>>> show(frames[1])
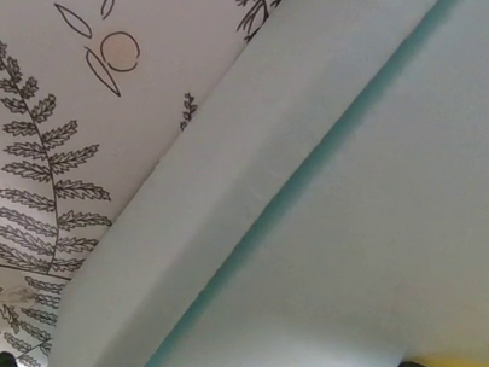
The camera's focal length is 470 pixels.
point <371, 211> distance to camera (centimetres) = 7.7
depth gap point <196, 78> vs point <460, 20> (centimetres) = 2.5
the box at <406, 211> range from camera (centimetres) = 8.0
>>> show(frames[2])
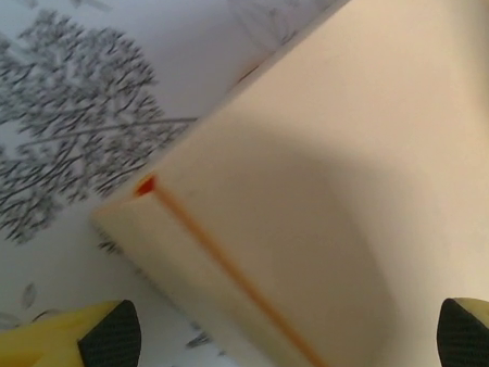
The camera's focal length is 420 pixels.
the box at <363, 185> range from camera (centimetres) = 10.1
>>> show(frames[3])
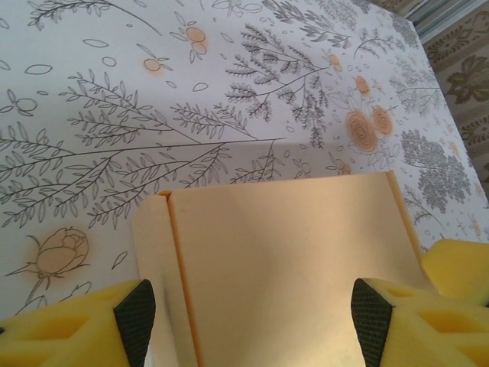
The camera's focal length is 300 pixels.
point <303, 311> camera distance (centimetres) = 11.8
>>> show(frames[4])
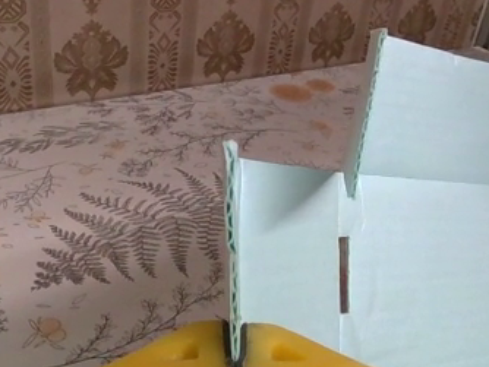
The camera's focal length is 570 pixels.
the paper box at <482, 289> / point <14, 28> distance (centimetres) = 41.0
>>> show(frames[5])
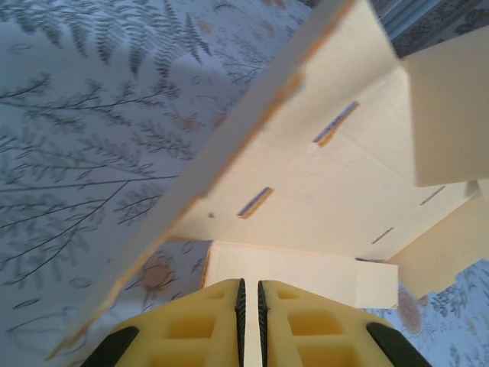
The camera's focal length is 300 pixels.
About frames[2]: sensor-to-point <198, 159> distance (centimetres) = 8.4
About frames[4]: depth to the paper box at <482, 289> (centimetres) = 18.8
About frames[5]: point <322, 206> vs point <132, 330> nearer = point <132, 330>
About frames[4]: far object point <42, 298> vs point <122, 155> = point <122, 155>
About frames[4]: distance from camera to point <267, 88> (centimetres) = 55.4
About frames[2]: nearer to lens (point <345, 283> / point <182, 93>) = point <345, 283>
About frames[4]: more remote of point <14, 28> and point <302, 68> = point <302, 68>
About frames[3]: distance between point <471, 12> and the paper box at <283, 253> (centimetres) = 50.1
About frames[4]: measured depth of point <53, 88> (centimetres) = 50.1
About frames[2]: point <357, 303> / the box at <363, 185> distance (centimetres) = 2.7
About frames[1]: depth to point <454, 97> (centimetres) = 7.4
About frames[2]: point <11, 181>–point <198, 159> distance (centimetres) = 4.9
